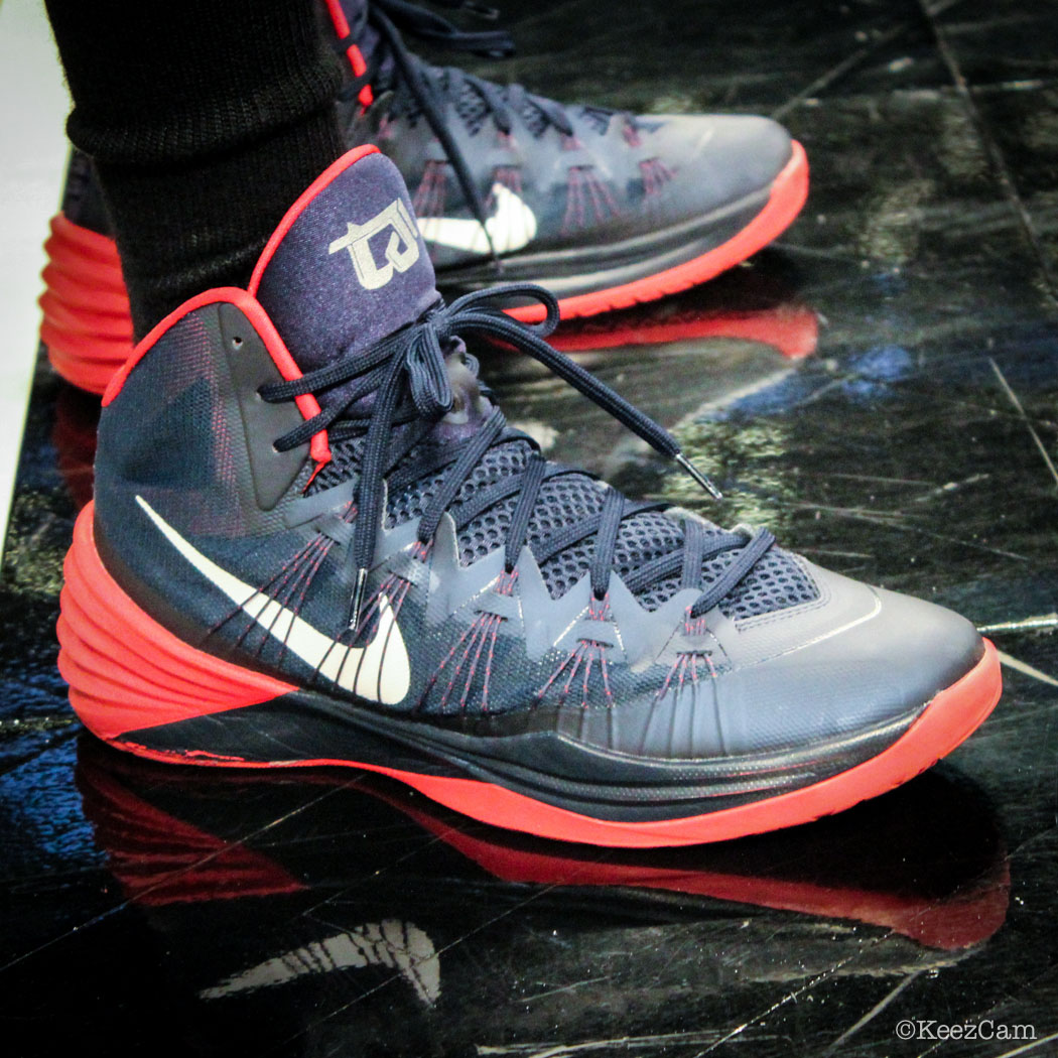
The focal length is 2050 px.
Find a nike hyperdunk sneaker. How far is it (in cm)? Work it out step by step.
Location: (459, 572)
Edges: (104, 426), (929, 763)
Size in pixels = √((929 − 104)² + (763 − 426)²) = 891 px
True size ≈ 29.9 cm
Depth = focal length × true size / size in pixels = 2050 × 29.9 / 891 = 68.8 cm
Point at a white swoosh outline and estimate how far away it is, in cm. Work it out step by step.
Location: (302, 638)
Edges: (135, 501), (406, 689)
Size in pixels = √((406 − 135)² + (689 − 501)²) = 330 px
True size ≈ 11.3 cm
Depth = focal length × true size / size in pixels = 2050 × 11.3 / 330 = 70.2 cm
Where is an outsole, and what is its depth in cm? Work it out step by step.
Location: (199, 682)
Edges: (59, 663), (948, 753)
Size in pixels = √((948 − 59)² + (753 − 663)²) = 894 px
True size ≈ 31.1 cm
Depth = focal length × true size / size in pixels = 2050 × 31.1 / 894 = 71.3 cm
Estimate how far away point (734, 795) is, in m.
0.67
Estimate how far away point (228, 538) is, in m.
0.70
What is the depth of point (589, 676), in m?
0.68
